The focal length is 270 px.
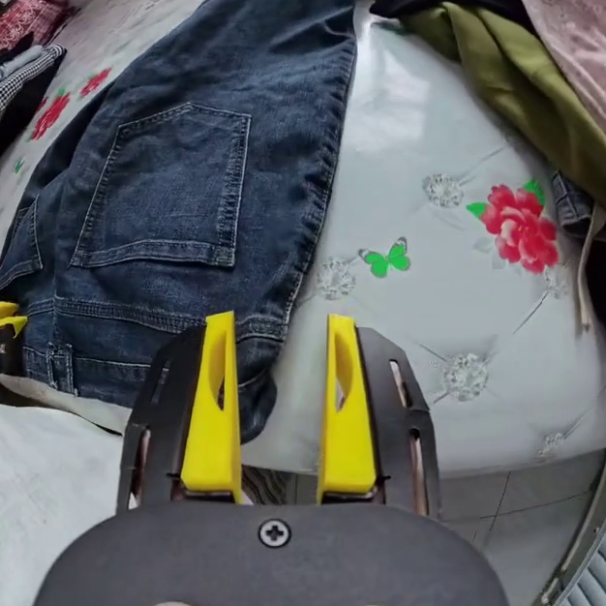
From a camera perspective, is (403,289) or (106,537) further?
(403,289)

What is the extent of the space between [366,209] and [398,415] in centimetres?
16.0

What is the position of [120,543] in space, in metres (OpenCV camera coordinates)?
(-0.035, 0.047, 0.032)

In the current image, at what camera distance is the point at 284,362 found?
0.616 ft

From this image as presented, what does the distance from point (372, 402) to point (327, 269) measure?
126 millimetres

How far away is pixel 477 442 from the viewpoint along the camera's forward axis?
155mm

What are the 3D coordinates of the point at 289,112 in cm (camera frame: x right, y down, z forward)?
(-0.6, -16.7, 20.9)

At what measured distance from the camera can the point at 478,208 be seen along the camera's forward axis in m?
0.182

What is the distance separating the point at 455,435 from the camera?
0.521 feet

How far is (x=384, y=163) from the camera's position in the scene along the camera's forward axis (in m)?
0.200

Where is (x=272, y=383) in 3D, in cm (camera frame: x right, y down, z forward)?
(-2.1, 5.6, 18.3)

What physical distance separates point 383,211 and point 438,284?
0.065 m

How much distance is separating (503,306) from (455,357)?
5.4 cm

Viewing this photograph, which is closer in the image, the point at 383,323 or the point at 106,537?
the point at 106,537

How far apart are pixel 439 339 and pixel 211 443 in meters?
0.160

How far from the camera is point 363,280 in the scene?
18.8 centimetres

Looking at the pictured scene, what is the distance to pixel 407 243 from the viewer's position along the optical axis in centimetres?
18.7

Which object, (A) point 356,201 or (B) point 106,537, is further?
(A) point 356,201

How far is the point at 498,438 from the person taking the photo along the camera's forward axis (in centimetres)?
15.3

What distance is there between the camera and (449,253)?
0.181 meters

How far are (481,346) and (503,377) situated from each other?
0.029 metres
